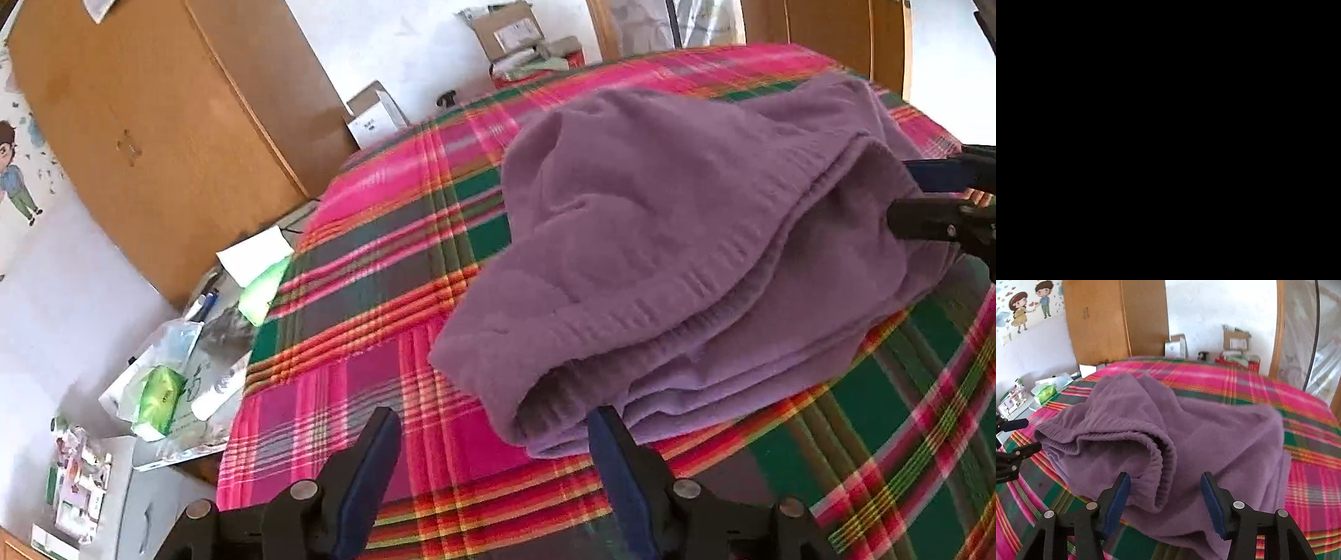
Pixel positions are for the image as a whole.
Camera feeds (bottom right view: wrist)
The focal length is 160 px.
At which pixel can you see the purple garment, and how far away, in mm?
(1193, 438), 158 mm

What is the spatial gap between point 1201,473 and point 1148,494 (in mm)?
51

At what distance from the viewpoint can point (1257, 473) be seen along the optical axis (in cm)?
11.3

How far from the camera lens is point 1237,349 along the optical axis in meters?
1.00

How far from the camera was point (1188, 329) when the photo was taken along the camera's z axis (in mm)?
1241

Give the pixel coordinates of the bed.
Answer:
[1318, 463]

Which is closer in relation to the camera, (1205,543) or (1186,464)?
(1205,543)

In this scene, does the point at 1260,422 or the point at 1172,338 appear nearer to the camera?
the point at 1260,422

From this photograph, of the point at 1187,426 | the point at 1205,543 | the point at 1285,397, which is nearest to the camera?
the point at 1205,543

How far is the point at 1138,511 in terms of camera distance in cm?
11.6

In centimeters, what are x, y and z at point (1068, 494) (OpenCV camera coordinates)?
(-12.4, 8.8, 14.6)

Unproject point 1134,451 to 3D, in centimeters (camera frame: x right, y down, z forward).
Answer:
(-3.1, 2.9, 13.8)

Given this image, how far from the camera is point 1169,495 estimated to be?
119mm

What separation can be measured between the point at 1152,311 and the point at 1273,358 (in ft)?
3.45

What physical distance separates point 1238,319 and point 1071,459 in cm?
136.5

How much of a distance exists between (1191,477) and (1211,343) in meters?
1.36

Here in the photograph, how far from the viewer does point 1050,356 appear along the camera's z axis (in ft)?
3.66

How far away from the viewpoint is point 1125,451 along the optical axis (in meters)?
0.14

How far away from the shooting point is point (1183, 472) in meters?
0.13
